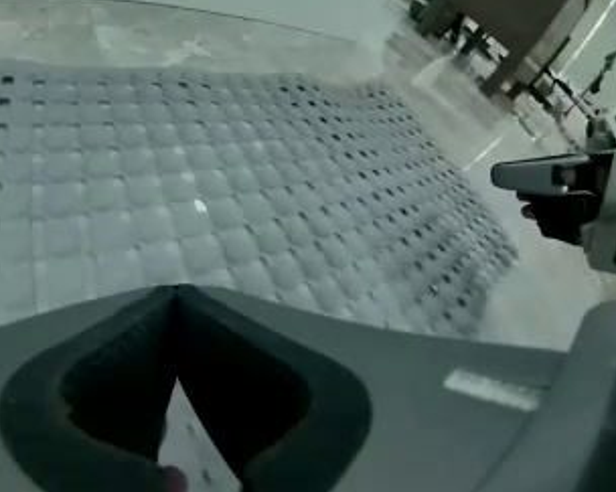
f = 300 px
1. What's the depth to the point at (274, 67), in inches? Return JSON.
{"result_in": 15.2}
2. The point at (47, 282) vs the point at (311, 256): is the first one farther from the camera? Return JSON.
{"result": false}
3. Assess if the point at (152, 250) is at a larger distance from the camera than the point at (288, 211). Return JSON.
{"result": false}
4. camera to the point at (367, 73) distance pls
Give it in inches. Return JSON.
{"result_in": 22.2}
